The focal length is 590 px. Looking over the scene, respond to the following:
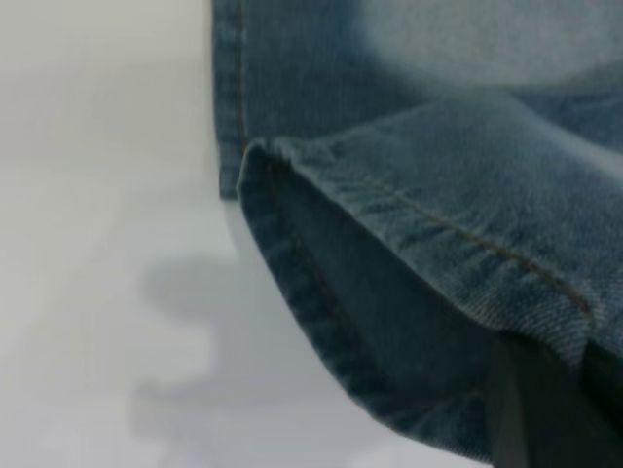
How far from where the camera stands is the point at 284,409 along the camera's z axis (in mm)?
308

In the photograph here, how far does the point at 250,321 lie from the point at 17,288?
116 millimetres

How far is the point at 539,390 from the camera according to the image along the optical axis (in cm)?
10.0

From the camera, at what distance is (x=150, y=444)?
0.297 metres

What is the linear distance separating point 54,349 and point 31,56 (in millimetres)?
152

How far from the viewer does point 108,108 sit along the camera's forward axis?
12.41 inches

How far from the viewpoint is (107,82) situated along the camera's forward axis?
0.317 meters

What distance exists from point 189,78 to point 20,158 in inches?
3.74

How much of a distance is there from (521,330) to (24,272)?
0.836 ft

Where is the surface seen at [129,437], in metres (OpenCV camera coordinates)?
(-0.092, 0.097, 0.296)

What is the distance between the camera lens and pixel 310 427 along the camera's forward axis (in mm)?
309

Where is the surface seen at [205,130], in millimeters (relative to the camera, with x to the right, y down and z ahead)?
(-60, -60, 321)

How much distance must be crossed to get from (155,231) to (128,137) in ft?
0.169

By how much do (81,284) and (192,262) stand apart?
55 millimetres

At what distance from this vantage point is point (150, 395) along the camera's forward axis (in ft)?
0.983

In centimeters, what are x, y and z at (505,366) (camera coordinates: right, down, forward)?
(3.4, 2.3, 11.0)

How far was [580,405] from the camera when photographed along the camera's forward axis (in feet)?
0.318

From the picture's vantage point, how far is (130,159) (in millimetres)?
314
